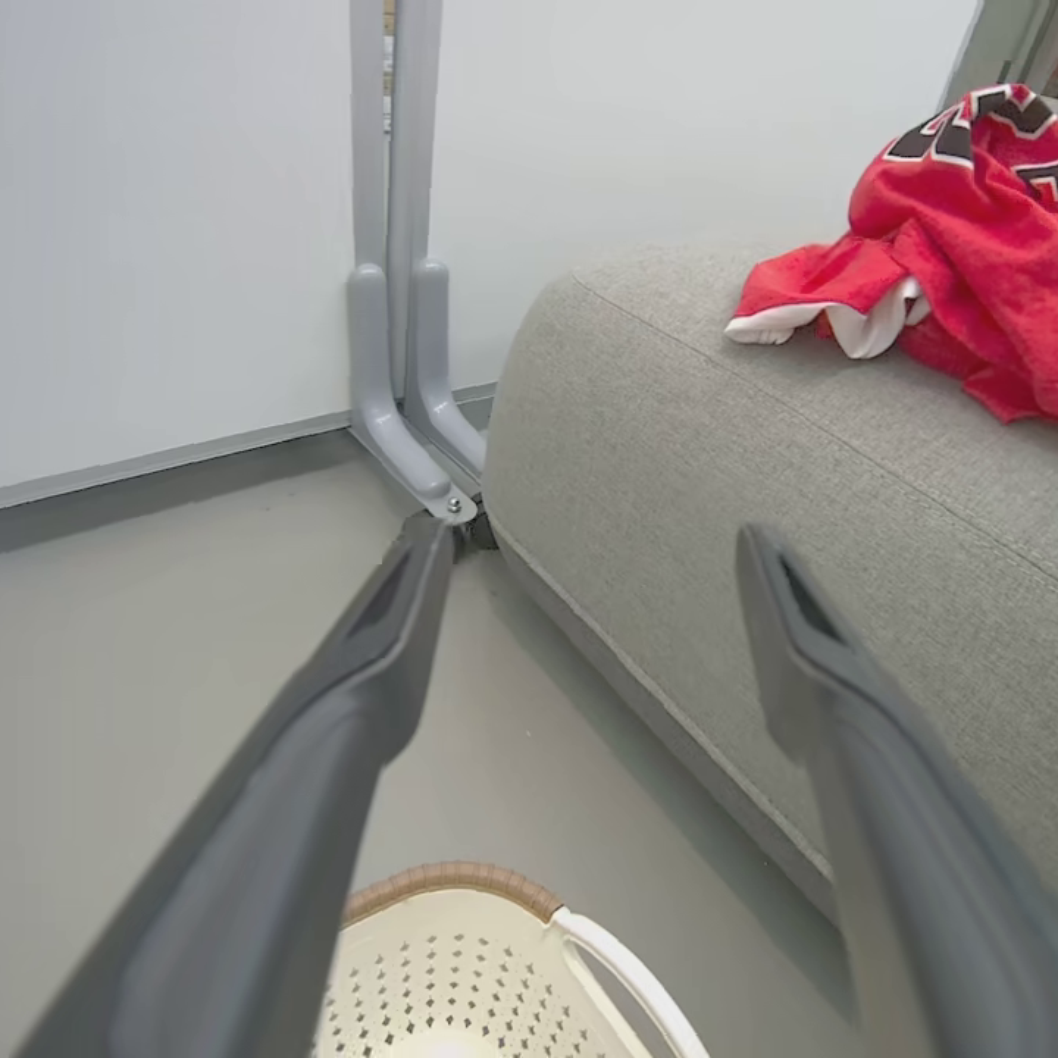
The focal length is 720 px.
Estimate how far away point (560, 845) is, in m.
0.510
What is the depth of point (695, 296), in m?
0.463
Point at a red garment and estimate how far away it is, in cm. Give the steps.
Pixel: (1023, 232)
Edge pixels: (964, 384), (1049, 109)
Span in pixels = √((1049 - 964)² + (384 - 109)²) = 288 px
True span ≈ 13.9 cm
Distance from the camera = focal length × true span / span in pixels = 720 × 13.9 / 288 = 34.8 cm
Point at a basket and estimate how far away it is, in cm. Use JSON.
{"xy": [462, 982], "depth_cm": 37.3}
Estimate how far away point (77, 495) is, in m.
0.702
